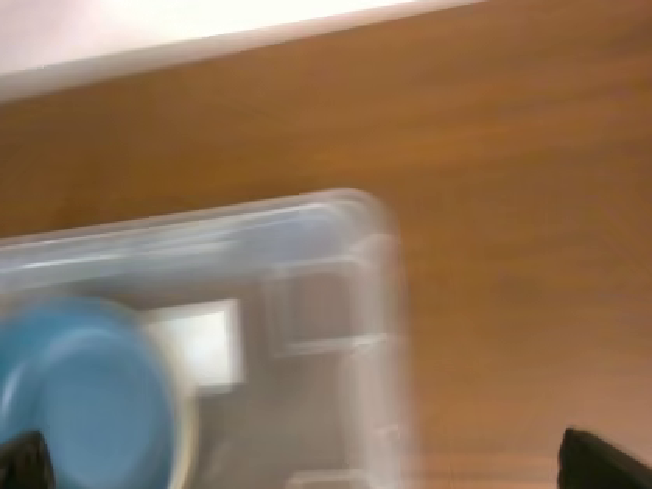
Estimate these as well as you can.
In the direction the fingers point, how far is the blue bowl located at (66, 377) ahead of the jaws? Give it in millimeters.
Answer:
~287 millimeters.
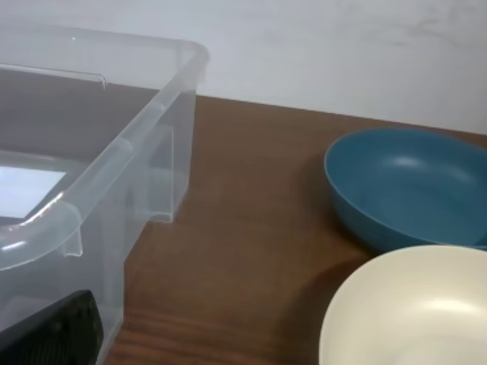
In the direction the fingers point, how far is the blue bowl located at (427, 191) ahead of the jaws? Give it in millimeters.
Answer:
~313 millimeters.
